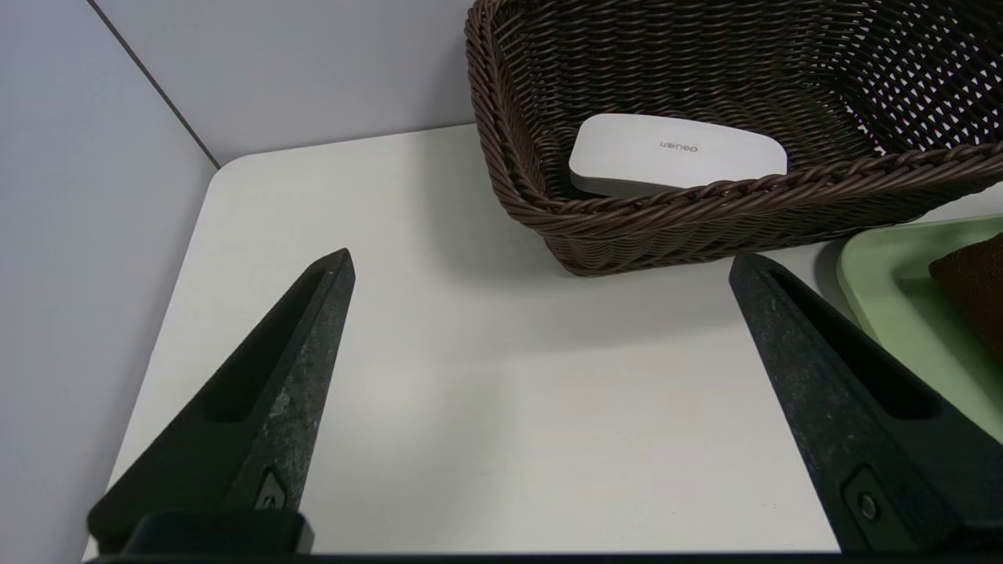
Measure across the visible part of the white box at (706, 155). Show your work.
True size ≈ 13.2 cm
Endpoints: (570, 155), (787, 155)
Size in the image = 787 - 570 = 217 px
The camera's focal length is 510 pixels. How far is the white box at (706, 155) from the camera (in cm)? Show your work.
Distance = focal length × true size / size in the image = 510 × 13.2 / 217 = 31.0 cm
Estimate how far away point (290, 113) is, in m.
0.401
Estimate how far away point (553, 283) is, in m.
0.319
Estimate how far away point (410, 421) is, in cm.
28.0
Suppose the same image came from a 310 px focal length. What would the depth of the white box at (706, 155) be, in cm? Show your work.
Distance = focal length × true size / size in the image = 310 × 13.2 / 217 = 18.9 cm
